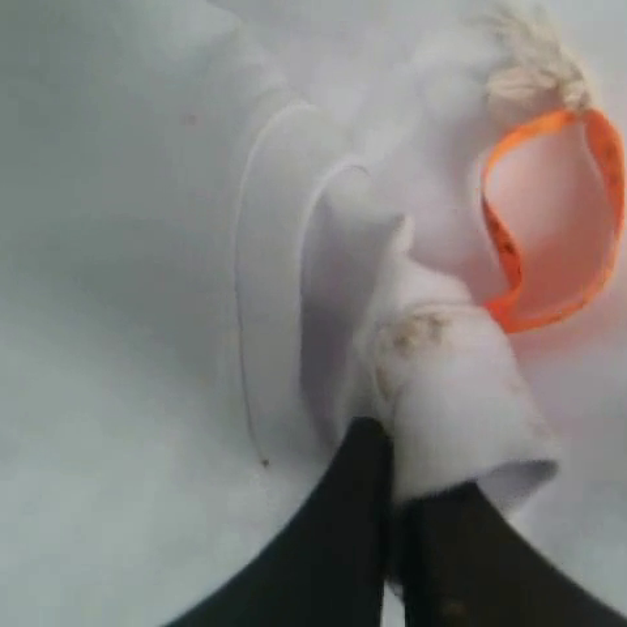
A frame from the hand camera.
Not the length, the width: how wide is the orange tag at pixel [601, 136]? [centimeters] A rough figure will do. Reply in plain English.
It measures about 3 centimeters.
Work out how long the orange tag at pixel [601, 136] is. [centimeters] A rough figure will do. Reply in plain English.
I'd guess 4 centimeters.
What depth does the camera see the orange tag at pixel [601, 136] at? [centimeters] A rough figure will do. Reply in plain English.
Roughly 12 centimeters from the viewpoint.
